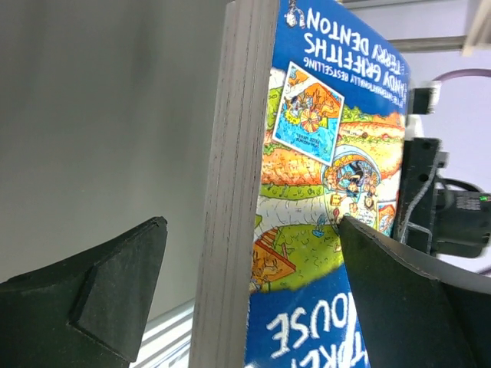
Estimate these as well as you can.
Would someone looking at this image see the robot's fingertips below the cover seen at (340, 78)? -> yes
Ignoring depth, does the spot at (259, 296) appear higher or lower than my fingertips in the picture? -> lower
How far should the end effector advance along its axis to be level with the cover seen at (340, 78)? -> approx. 0.055m
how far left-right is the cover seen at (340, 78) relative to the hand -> right: 0.044m
